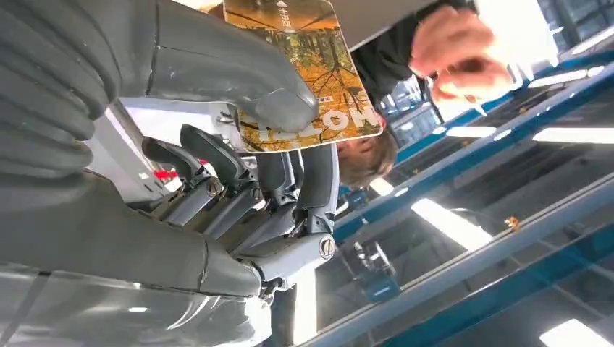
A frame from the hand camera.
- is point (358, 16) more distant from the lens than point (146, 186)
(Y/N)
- N
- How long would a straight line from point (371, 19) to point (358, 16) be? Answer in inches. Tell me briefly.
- About 0.7 in, straight-line.
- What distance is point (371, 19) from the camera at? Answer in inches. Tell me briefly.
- It's about 15.5 in away.
